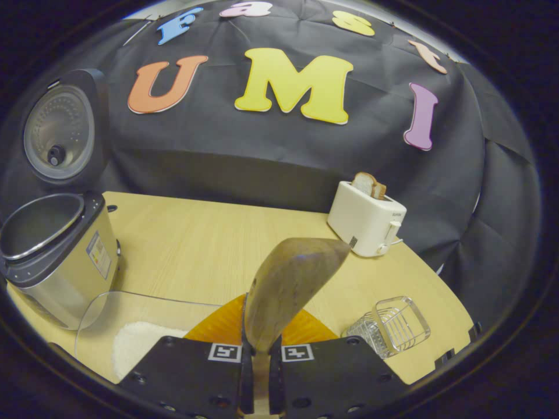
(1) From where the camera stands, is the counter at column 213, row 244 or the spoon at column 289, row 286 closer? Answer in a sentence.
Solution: Of the counter at column 213, row 244 and the spoon at column 289, row 286, the one in front from the camera's view is the spoon.
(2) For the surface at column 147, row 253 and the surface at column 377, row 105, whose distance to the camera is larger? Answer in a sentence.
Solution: For the surface at column 147, row 253 versus the surface at column 377, row 105, the deeper object is the surface at column 377, row 105.
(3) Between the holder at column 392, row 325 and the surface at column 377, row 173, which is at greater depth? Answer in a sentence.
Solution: Comparing the holder at column 392, row 325 with the surface at column 377, row 173, the object at greater depth is the surface at column 377, row 173.
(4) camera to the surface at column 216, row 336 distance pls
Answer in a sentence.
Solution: The camera sees the surface at column 216, row 336 at a depth of 7.4 centimeters.
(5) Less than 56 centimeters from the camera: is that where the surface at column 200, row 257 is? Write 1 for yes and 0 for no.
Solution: 1
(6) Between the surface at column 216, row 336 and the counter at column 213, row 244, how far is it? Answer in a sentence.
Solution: The distance of the counter at column 213, row 244 from the surface at column 216, row 336 is about 35.0 centimeters.
